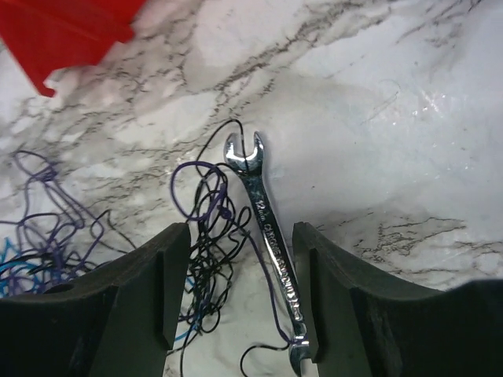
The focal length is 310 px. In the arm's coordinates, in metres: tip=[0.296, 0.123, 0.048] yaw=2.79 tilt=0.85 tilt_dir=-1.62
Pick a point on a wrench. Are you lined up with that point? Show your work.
Wrench: pixel (250, 174)
Going straight down, the gripper lands at: (258, 221)
Gap right in the picture ≈ -0.004 m
Gap up in the picture ≈ 0.026 m
Picture right, in the arm's axes = (cos(yaw), sin(yaw)) = (cos(2.79), sin(2.79)) = (-0.939, 0.344)
Picture up, in the arm's axes = (-sin(yaw), cos(yaw)) = (-0.344, -0.939)
Move = gap right × picture right + gap up × picture up = -0.004 × (-0.939, 0.344) + 0.026 × (-0.344, -0.939) = (-0.005, -0.026) m
New position = tip + move = (0.296, 0.123) + (-0.005, -0.026) = (0.291, 0.097) m
Length of the move = √((-0.005)² + (-0.026)²) = 0.026 m
Lined up (within 0.02 m)? 0.026 ≥ 0.02, so no
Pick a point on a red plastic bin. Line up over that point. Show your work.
Red plastic bin: pixel (49, 35)
Going straight down, the gripper lands at: (258, 221)
Gap right in the picture ≈ -0.093 m
Gap up in the picture ≈ 0.098 m
Picture right, in the arm's axes = (cos(yaw), sin(yaw)) = (cos(2.79), sin(2.79)) = (-0.939, 0.344)
Picture up, in the arm's axes = (-sin(yaw), cos(yaw)) = (-0.344, -0.939)
Move = gap right × picture right + gap up × picture up = -0.093 × (-0.939, 0.344) + 0.098 × (-0.344, -0.939) = (0.054, -0.124) m
New position = tip + move = (0.296, 0.123) + (0.054, -0.124) = (0.350, -0.001) m
Length of the move = √(0.054² + (-0.124)²) = 0.135 m
Lined up before moving (within 0.02 m)? 0.135 ≥ 0.02, so no
